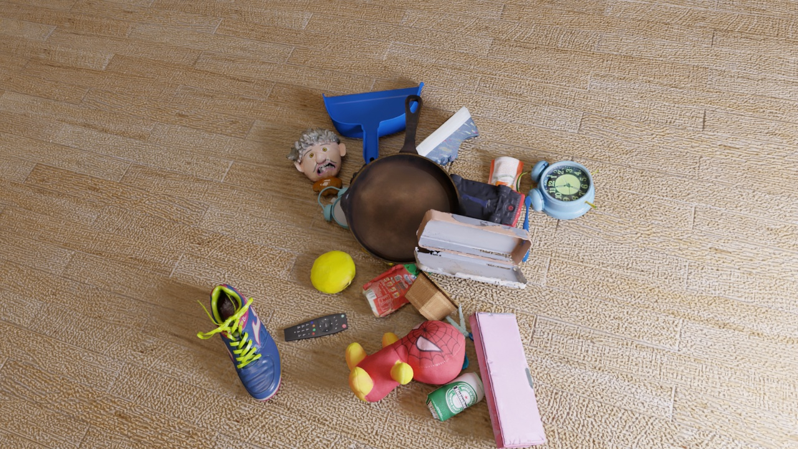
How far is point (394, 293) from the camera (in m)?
1.102
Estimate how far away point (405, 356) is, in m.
0.965
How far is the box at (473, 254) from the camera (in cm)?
107.0
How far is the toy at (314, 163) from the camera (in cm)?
127.2
